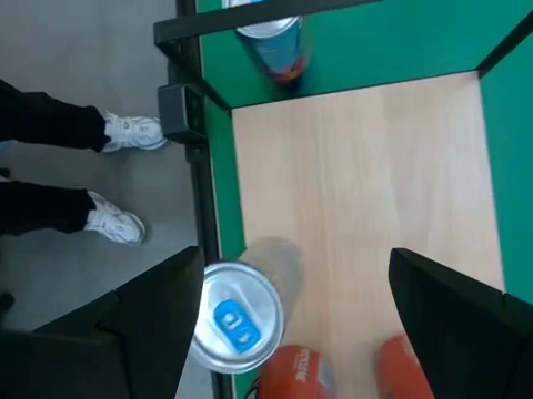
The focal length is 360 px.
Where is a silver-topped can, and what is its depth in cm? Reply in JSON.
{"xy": [234, 329], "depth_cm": 16.8}
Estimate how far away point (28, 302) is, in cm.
129.2
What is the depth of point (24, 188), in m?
0.96
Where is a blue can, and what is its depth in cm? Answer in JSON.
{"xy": [272, 39], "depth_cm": 21.5}
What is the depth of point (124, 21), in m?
1.27
